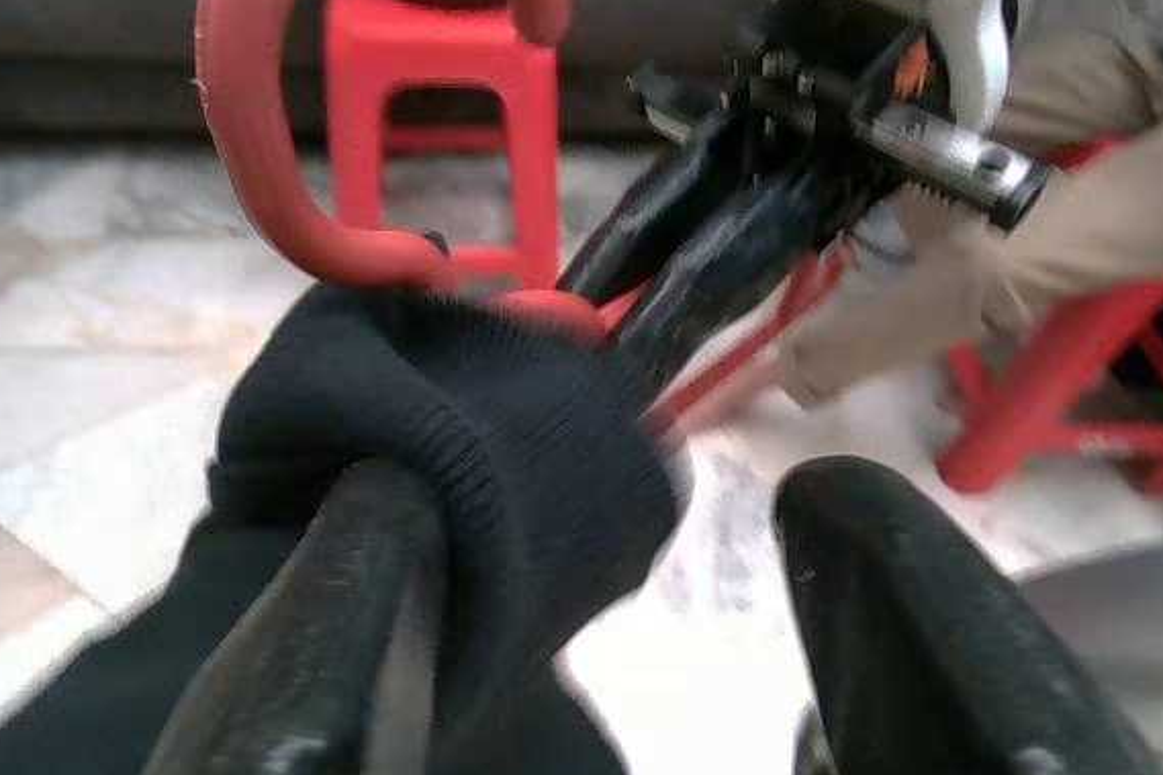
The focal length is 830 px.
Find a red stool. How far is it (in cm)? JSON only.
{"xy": [389, 46], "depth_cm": 92.1}
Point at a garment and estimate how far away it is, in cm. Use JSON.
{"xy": [1157, 180], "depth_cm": 79.6}
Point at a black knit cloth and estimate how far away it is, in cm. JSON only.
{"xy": [417, 403], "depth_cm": 9.5}
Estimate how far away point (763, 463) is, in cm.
109.3
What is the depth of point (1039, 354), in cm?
94.4
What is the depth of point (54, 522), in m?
0.939
